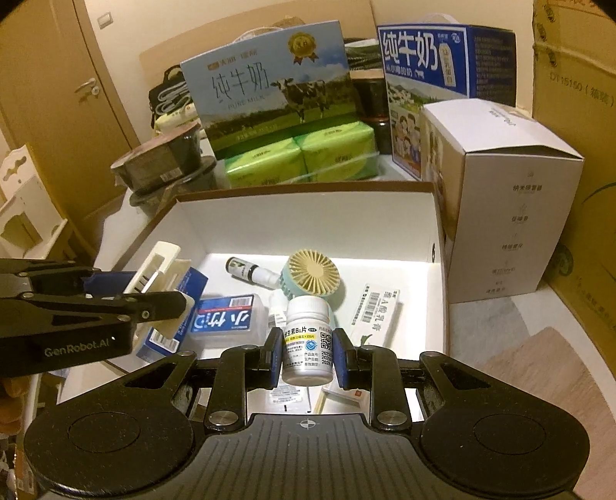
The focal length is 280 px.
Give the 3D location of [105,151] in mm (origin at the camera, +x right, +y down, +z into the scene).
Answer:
(-1235, -704, 1341)

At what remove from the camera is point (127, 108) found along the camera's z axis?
123.3cm

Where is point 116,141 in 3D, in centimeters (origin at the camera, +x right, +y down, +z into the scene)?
(-114.7, -75.0, 133.6)

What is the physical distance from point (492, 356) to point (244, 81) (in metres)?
0.52

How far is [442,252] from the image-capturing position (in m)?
0.21

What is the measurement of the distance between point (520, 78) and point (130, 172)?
0.68 m

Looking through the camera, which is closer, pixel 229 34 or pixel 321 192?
pixel 321 192

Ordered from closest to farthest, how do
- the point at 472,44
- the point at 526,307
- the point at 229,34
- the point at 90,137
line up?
the point at 472,44 < the point at 526,307 < the point at 229,34 < the point at 90,137

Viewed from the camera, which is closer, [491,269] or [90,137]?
[491,269]

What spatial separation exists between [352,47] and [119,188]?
1591 millimetres

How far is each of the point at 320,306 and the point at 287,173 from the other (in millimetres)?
365

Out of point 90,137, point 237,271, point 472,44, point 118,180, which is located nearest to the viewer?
point 472,44

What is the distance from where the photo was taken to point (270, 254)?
40.8cm

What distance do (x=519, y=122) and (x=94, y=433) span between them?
13.04 inches

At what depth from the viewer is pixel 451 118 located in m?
0.22

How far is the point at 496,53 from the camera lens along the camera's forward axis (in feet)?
0.69

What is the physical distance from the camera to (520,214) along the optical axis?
0.20 meters

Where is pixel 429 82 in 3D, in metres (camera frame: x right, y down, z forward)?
(0.168, -0.253, 0.310)

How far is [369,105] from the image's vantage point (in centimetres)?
49.1

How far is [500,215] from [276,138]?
39.6 cm

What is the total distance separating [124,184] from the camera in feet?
1.60

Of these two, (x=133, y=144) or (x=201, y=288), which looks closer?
(x=201, y=288)

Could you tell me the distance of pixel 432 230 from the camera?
0.933 feet
